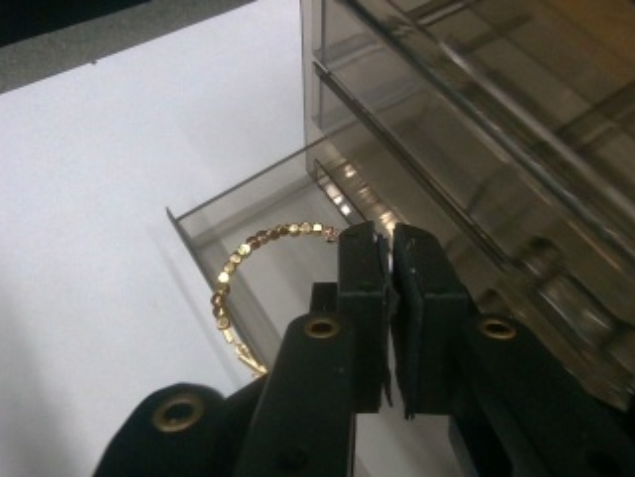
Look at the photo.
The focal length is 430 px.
The depth gap between the surface at (441, 74) and the farther surface at (36, 336) is 72 millimeters.
The depth gap between the surface at (459, 84) and the farther surface at (374, 112) is 32 millimeters.
The depth gap between the surface at (586, 251) and the farther surface at (235, 167) is 126 millimeters.
The z-distance from the camera to the surface at (118, 60) is 250 millimeters.
